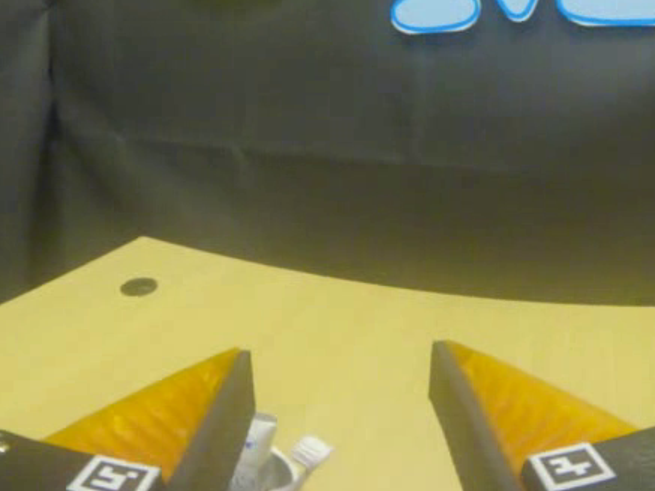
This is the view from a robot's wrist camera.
How far off is point 179,487 from whoever took this picture in millimeters? No need to be exact. Just the number.
=> 83
Tell me the distance from the camera to point 26,383. [millimeters] No need to be exact. Just the number.
=> 410
Point 263,160 and point 540,345: which is further from the camera?
=> point 263,160
Measure point 540,345 to point 110,8, straight line. [millimeters] No need to be exact. Just the number.
=> 928
So how much further back is point 110,8 than point 258,328, then in millimeters? No need to be exact. Just the number.
=> 206
Quick one: depth of point 585,198 in millimeters? No need to be exact. Just the number.
=> 491
Calculate the distance from point 585,198 to point 179,487. [millimeters] No need to be exact. Just the number.
=> 530
Work out how far point 258,328 is from point 26,383. [millimeters] No need to be exact. Just the number.
=> 268
